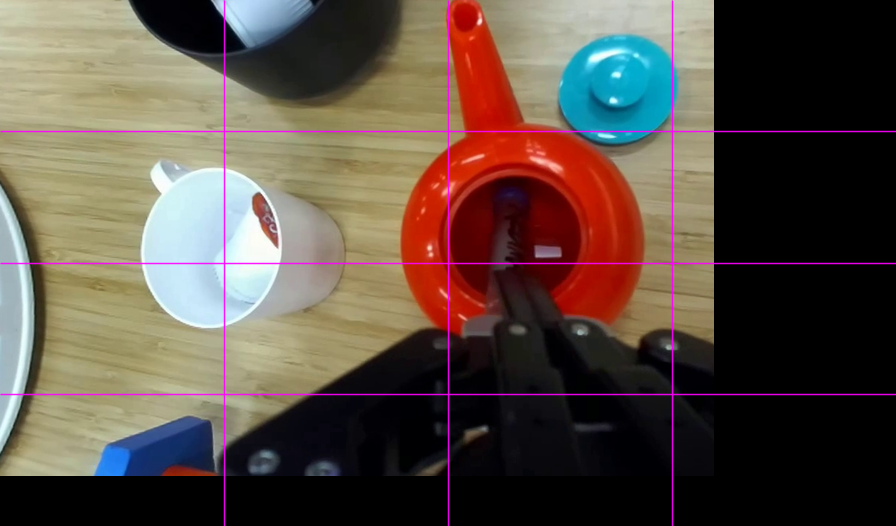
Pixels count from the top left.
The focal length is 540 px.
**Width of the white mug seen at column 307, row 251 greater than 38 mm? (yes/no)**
Yes

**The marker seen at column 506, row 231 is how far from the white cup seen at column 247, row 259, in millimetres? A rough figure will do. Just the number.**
135

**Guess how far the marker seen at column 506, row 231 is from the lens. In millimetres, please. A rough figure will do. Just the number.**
214

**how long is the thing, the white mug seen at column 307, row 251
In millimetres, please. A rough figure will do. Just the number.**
97

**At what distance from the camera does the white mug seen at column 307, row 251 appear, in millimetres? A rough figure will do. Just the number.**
260

